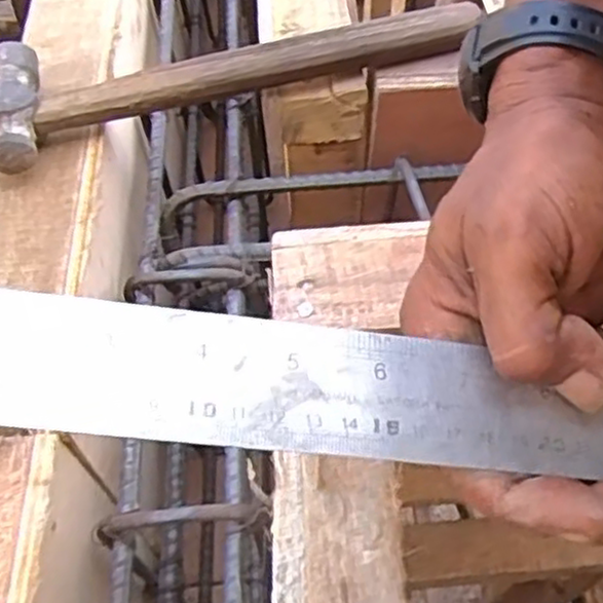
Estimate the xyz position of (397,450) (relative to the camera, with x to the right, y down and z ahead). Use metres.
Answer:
(0.026, 0.039, 0.205)

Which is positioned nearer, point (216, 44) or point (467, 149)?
point (467, 149)

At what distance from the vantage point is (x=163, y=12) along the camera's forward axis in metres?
0.606

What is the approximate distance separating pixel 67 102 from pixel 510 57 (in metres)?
0.288

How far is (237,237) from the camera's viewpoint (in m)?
0.499

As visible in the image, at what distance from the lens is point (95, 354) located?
7.85 inches

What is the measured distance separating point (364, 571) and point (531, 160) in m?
0.194

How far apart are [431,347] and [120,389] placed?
88 mm

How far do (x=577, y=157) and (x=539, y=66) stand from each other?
4.3cm

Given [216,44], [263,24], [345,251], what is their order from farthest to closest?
[216,44] > [263,24] > [345,251]

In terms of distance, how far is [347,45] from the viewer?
1.491 ft

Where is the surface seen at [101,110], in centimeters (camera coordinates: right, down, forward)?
(-12.0, -11.5, 43.6)

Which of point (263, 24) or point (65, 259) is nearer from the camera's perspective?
point (65, 259)

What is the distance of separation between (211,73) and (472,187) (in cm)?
26.7

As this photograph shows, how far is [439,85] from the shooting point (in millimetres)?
465

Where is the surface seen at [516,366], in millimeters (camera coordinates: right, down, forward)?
(59, 17, 204)

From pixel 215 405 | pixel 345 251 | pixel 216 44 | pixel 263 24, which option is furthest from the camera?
pixel 216 44

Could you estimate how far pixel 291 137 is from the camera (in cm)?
49.8

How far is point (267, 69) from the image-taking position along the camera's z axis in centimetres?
44.7

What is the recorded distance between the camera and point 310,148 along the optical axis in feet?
1.665

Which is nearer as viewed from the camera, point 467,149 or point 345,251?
point 345,251

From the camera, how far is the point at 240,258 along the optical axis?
0.466m

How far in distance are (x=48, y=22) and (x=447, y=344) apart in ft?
1.377
